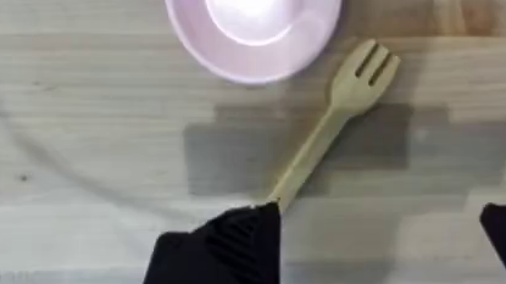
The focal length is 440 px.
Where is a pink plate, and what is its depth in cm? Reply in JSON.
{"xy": [254, 6], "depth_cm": 20.7}
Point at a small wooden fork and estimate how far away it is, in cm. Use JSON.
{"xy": [371, 66], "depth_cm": 22.8}
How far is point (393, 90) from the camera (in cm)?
23.7
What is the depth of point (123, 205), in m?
0.256
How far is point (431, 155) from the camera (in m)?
0.255
